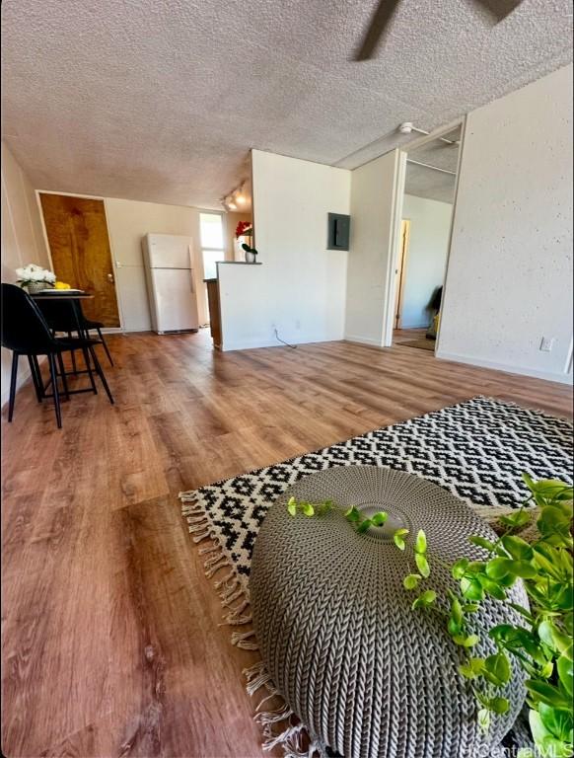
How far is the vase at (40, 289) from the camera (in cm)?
184.0
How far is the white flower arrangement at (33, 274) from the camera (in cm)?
179.4
